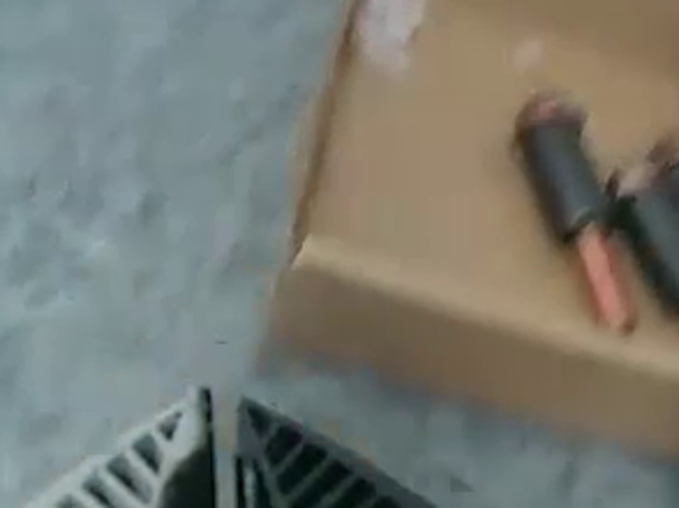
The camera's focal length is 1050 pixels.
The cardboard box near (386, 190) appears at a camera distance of 28.2 cm.
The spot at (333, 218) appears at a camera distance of 27.3 cm.
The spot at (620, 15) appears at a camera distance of 32.1 cm.
